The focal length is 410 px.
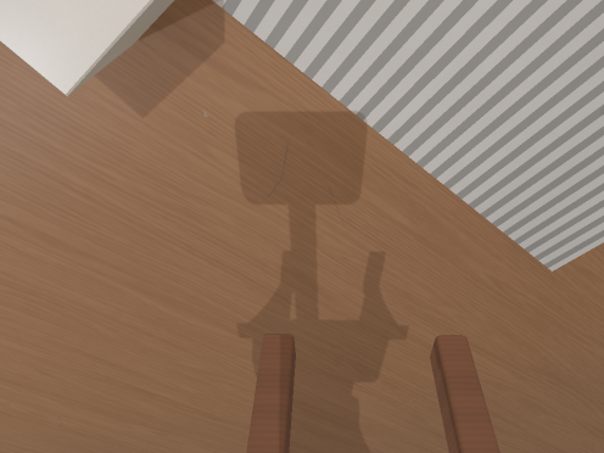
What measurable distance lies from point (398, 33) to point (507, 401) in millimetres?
336

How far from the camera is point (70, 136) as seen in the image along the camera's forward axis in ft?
0.687

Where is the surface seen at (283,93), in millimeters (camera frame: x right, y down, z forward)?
(-8, -62, 186)

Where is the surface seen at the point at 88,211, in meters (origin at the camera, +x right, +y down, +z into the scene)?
(-0.124, -0.009, 0.242)

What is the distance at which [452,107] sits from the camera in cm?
18.2

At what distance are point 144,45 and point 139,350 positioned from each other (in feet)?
0.813

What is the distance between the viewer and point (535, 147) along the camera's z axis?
19.3cm

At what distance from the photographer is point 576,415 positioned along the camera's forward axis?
367 millimetres

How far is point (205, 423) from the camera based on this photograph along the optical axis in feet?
1.376

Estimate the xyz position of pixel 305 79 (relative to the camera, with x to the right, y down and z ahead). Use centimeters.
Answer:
(0.2, -6.6, 18.1)

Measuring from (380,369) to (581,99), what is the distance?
244mm

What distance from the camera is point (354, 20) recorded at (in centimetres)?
16.1

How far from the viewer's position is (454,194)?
8.49 inches

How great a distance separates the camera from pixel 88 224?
249 millimetres

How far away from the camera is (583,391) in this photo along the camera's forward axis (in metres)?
0.339

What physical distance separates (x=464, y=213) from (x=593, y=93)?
0.082 meters
